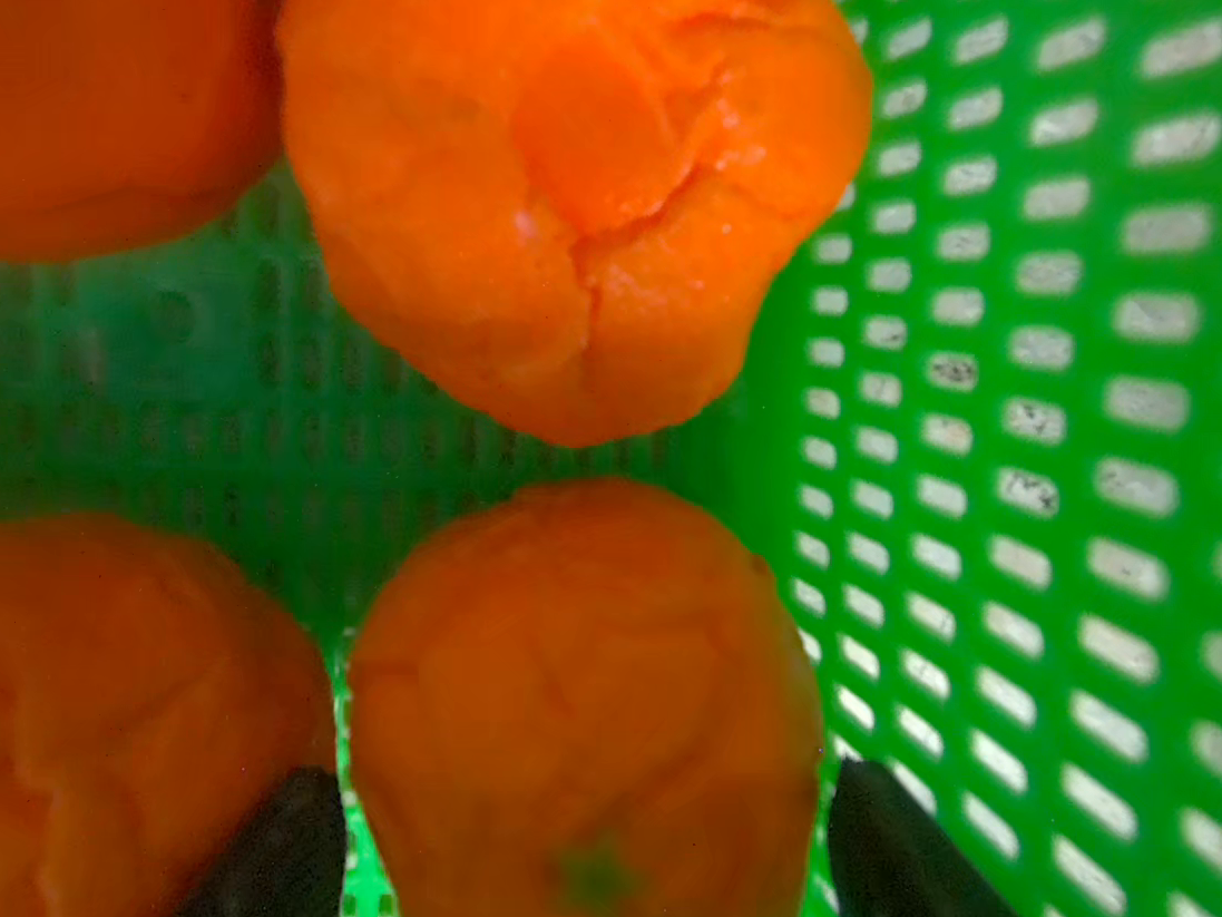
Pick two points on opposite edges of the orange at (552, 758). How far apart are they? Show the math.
Actual size ≈ 5.8 cm
Edge pixels: (367, 817), (813, 676)
Apparent size = sqrt((813 - 367)^2 + (817 - 676)^2) = 468 px
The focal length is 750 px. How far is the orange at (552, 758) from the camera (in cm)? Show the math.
Depth = focal length * actual size / apparent size = 750 * 5.8 / 468 = 9.3 cm
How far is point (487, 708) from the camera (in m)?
0.087
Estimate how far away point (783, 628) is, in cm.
9.9
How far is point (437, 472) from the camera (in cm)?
13.0
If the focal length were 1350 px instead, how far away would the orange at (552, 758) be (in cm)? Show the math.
Depth = focal length * actual size / apparent size = 1350 * 5.8 / 468 = 16.7 cm
